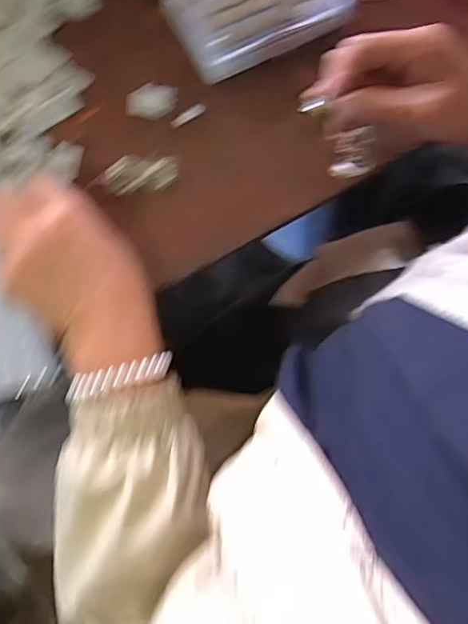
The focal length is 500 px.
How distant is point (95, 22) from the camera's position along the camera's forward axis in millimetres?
432

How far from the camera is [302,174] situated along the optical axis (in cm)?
43.0

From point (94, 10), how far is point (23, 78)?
0.338 ft

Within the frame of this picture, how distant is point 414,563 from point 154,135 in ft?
1.15

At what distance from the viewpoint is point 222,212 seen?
0.43 meters

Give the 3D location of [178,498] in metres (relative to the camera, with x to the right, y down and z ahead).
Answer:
(-0.034, 0.110, 0.309)

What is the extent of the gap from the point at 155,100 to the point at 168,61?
1.83 inches

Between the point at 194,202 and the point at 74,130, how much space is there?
4.74 inches

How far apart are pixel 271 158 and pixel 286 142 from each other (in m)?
0.02

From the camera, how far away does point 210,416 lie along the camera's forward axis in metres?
0.48

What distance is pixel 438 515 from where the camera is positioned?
7.91 inches

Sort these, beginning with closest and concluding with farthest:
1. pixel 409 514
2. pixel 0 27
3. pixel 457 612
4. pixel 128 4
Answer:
pixel 457 612 → pixel 409 514 → pixel 0 27 → pixel 128 4

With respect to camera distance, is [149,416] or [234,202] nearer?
[149,416]

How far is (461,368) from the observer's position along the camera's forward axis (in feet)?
0.80

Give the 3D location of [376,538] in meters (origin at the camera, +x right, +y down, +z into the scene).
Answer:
(0.054, 0.087, 0.211)

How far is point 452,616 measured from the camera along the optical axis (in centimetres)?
17.9

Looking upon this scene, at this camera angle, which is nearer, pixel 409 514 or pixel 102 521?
pixel 409 514

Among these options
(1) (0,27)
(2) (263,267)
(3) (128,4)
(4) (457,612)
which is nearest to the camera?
(4) (457,612)

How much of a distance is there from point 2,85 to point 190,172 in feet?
0.58

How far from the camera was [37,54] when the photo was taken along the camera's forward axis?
40.6cm

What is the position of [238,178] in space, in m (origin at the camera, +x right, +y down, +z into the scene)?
(0.003, -0.117, 0.429)

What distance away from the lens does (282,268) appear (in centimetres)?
62.0
